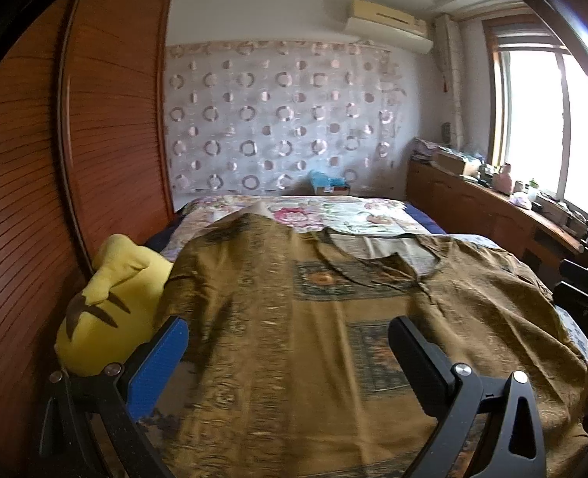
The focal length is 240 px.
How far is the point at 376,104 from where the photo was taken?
6.006 ft

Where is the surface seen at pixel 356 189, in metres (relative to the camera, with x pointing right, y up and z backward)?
(0.585, 0.468, -2.184)

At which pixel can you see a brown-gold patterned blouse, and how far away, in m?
(286, 333), 0.223 m

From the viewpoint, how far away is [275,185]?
2107 millimetres

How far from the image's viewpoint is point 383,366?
0.623ft

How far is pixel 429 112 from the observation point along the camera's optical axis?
189.4 centimetres

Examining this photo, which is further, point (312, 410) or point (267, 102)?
point (267, 102)

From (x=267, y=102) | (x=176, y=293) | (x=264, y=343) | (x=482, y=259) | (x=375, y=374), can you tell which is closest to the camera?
(x=375, y=374)

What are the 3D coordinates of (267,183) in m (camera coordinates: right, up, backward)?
(-0.229, 0.491, -2.088)

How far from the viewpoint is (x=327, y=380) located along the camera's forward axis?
178 millimetres

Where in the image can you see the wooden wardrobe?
[60, 185]

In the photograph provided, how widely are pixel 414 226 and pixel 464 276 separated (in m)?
0.961

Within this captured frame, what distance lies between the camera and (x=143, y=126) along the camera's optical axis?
31.75 inches

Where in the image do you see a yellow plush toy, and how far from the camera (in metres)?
(111,302), 0.359 metres

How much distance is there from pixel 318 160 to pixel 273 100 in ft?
2.177

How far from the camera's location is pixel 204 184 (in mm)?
2022

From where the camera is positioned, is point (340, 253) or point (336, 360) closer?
point (336, 360)

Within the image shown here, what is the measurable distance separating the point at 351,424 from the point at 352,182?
217.9 centimetres

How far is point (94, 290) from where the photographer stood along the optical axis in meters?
0.333

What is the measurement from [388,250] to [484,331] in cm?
21.7
